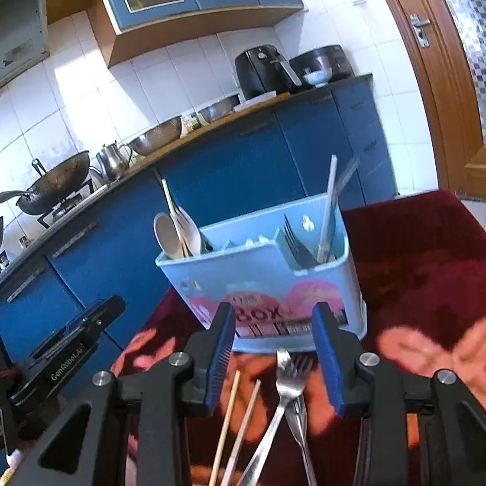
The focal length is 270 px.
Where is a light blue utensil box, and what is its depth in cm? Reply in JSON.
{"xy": [272, 294], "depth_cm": 23.4}
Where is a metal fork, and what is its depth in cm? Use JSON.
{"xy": [291, 382], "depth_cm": 22.4}
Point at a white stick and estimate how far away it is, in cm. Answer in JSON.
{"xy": [250, 403], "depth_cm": 22.3}
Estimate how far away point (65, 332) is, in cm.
18.5
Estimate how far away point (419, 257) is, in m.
0.314
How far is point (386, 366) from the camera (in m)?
0.072
